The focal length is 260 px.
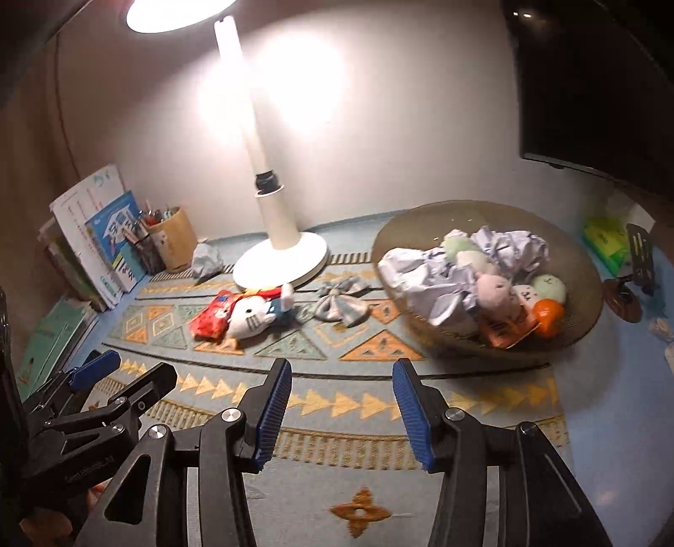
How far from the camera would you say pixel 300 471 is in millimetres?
176

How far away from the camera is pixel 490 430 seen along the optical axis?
67 millimetres

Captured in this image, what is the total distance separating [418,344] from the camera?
254 mm

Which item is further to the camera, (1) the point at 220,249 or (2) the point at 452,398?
(1) the point at 220,249

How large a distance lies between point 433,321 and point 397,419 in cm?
8.9

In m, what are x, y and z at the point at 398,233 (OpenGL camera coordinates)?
(0.073, 0.081, -0.313)

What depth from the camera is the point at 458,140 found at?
0.317 m

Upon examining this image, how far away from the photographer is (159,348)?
31.2 centimetres

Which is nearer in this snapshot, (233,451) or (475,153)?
(233,451)

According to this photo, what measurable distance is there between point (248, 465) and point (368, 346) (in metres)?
0.211

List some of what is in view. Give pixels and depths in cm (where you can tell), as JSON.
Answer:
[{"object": "red snack packet", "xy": [210, 317], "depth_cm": 30.6}, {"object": "green packet", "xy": [605, 240]}, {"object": "white desk lamp", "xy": [279, 261], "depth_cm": 38.8}, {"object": "woven basket", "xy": [581, 269]}, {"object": "crumpled paper ball", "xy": [207, 259], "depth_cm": 41.1}, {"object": "white plush cat", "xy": [252, 317], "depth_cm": 28.0}]

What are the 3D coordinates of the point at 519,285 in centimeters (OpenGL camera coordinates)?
(19.8, 1.4, -23.8)

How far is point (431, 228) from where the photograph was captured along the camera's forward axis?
33.4 cm

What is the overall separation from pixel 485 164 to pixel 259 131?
35.0cm

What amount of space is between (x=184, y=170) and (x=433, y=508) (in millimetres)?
628

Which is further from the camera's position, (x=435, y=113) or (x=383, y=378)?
(x=435, y=113)

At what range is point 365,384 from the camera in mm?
231

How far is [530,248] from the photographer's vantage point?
8.80 inches
